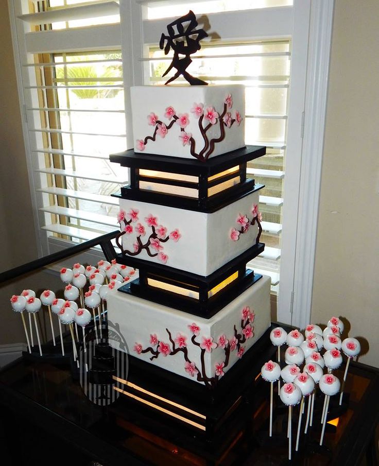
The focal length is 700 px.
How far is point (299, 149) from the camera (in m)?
1.67
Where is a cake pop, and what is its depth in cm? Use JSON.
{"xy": [271, 378], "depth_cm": 129.2}
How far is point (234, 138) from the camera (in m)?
1.37
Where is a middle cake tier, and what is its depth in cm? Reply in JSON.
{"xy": [189, 233], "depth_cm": 132.4}
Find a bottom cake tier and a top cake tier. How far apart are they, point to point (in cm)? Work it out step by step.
Bottom cake tier: pixel (190, 332), depth ~ 134.0 cm
Top cake tier: pixel (188, 120), depth ~ 128.0 cm
Difference across the image ~ 39.6 cm
Depth difference = 134.0 - 128.0 = 6.0 cm
Distance = sqrt(difference across the image**2 + depth difference**2) = sqrt(39.6**2 + 6.0**2) = 40.1 cm
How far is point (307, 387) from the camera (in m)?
1.25
